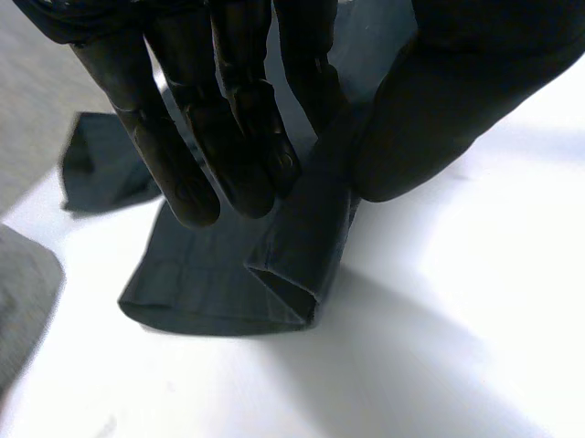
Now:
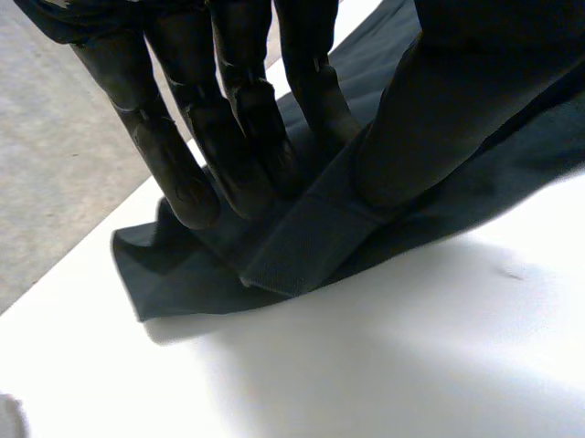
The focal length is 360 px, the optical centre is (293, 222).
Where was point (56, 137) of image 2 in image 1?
[50, 67]
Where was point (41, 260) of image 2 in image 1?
[47, 161]
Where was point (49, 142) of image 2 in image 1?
[45, 72]
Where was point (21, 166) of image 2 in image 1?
[26, 91]
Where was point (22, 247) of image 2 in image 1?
[33, 151]
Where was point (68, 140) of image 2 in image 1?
[59, 70]
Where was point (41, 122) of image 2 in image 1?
[37, 55]
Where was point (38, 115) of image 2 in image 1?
[35, 49]
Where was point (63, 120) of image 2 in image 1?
[54, 54]
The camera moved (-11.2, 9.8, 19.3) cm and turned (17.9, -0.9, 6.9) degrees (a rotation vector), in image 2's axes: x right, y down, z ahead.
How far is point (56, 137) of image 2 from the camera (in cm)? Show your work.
Same point in image 1: (50, 67)
Lens distortion: small
Corrected for the turn = (50, 67) rotated by (-17.9, 0.9, -6.9) degrees = (65, 215)
Disparity in y = 215 − 137 = 78 px
Pixels from centre = 215 − 222 = -7 px
Depth = (focal length × move down − pixels from centre × move ahead) / disparity = (360 × 9.8 − (-7) × 19.3) / 78 = (3528 − (-135.1)) / 78 = 3663.1 / 78 = 47.0 cm
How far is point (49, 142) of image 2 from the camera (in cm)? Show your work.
Same point in image 1: (45, 72)
Lens distortion: small
Corrected for the turn = (45, 72) rotated by (-17.9, 0.9, -6.9) degrees = (60, 220)
Disparity in y = 220 − 142 = 78 px
Pixels from centre = 220 − 222 = -2 px
Depth = (focal length × move down − pixels from centre × move ahead) / disparity = (360 × 9.8 − (-2) × 19.3) / 78 = (3528 − (-38.6)) / 78 = 3566.6 / 78 = 45.7 cm
